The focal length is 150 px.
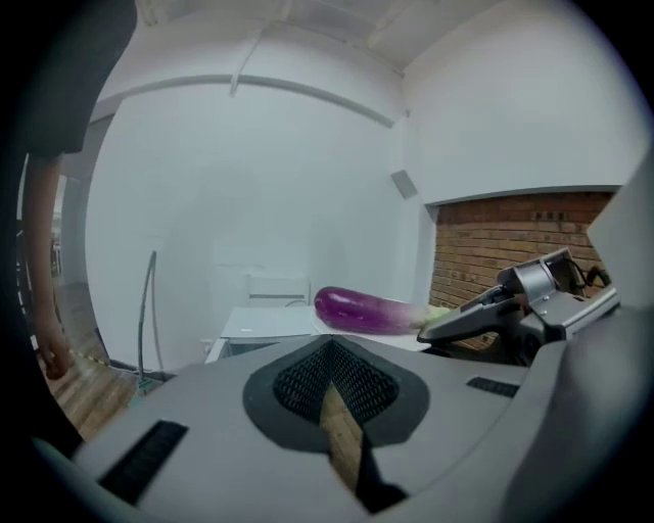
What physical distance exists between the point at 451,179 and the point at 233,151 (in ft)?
4.283

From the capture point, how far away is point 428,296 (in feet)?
3.609

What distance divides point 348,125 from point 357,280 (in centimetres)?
107.0

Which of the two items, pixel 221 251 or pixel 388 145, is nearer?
pixel 221 251

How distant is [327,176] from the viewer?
33.38 inches

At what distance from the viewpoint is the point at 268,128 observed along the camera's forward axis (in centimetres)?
68.3

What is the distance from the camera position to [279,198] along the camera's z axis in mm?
772

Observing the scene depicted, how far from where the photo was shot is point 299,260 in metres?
0.854

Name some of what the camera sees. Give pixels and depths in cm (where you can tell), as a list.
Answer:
- microwave (269, 325): 59.2 cm
- eggplant (369, 311)

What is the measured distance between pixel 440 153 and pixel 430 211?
1.423ft

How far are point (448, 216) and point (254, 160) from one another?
51.98 inches

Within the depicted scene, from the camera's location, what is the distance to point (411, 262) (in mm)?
1044

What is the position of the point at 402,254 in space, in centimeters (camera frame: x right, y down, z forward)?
(55.7, -4.2, 111.0)

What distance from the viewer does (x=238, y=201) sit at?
2.296 feet

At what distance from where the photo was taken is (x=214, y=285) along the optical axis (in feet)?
2.299

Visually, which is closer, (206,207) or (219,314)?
(206,207)

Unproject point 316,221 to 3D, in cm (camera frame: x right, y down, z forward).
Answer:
(-7.2, -22.3, 85.9)

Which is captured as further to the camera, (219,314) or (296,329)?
(219,314)
